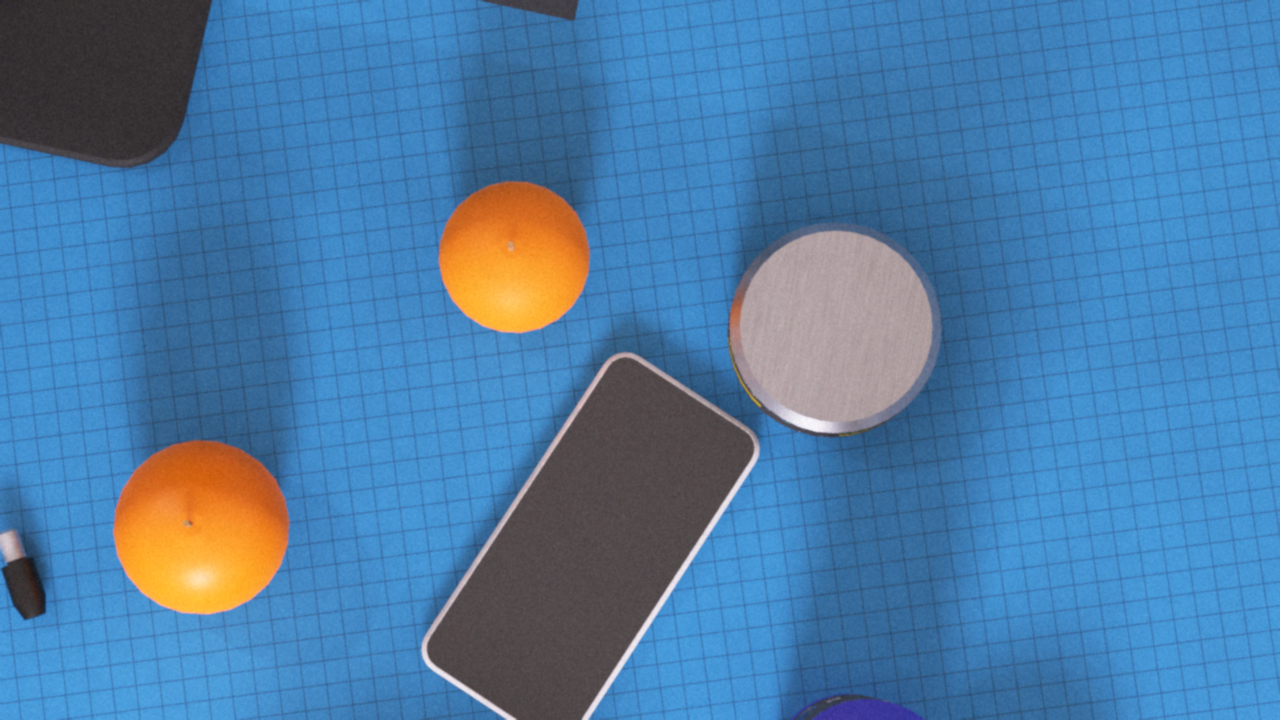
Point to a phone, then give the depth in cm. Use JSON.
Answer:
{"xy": [591, 545], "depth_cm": 119.6}

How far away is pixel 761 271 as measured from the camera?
1.18m

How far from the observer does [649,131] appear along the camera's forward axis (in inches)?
48.06

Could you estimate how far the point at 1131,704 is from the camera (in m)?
1.20

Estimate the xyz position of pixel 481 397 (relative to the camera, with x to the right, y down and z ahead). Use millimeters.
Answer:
(-65, 15, 1210)

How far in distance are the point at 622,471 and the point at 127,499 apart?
19.9 centimetres

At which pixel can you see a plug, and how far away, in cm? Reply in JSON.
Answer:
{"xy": [21, 577], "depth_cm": 119.0}

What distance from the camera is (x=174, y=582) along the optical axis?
1.15m

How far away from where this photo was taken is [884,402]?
3.855ft

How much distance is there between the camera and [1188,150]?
1220mm

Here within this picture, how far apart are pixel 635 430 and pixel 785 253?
95 millimetres

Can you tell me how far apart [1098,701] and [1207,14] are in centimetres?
28.8

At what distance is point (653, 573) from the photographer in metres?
1.20

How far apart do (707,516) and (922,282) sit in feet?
0.42

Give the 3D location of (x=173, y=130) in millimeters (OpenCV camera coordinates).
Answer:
(-192, -94, 1211)

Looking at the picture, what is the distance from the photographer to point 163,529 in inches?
44.99

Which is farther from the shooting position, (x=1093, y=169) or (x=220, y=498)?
(x=1093, y=169)
